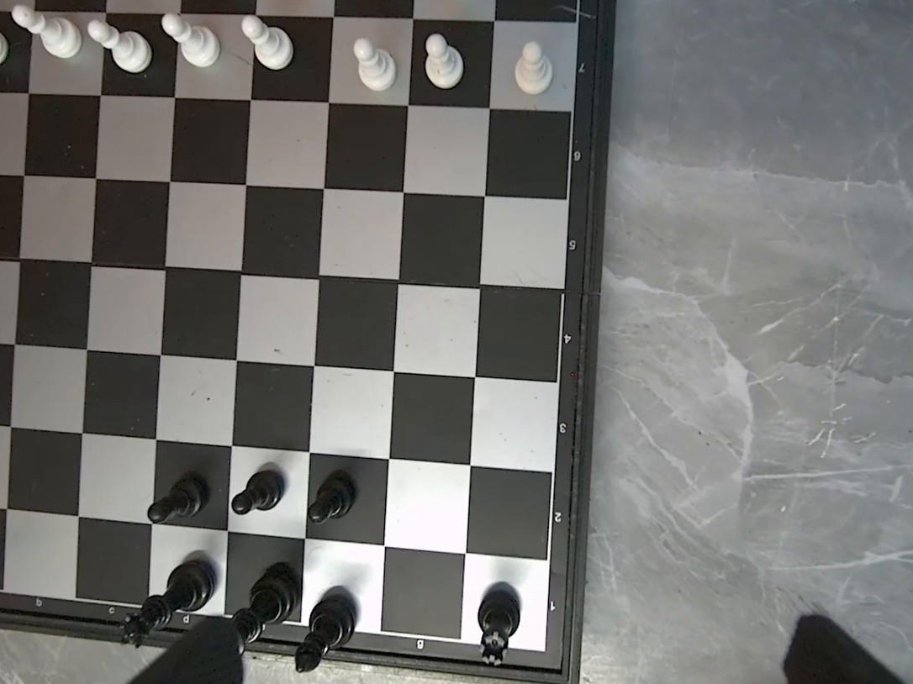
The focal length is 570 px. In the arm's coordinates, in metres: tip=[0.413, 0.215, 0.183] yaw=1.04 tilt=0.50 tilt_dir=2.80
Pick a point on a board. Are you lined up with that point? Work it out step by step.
Board: pixel (264, 252)
Spot straight below the gripper: (541, 455)
Error right in the picture ≈ -0.122 m
Error up in the picture ≈ 0.083 m
Picture right, in the arm's axes = (cos(yaw), sin(yaw)) = (cos(1.04), sin(1.04)) = (0.506, 0.862)
Picture up, in the arm's axes = (-sin(yaw), cos(yaw)) = (-0.862, 0.506)
Move = error right × picture right + error up × picture up = -0.122 × (0.506, 0.862) + 0.083 × (-0.862, 0.506) = (-0.133, -0.063) m
Target = tip + move = (0.413, 0.215) + (-0.133, -0.063) = (0.280, 0.152) m
Distance to move = √((-0.133)² + (-0.063)²) = 0.147 m
Lined up (within 0.02 m)? 0.147 ≥ 0.02, so no
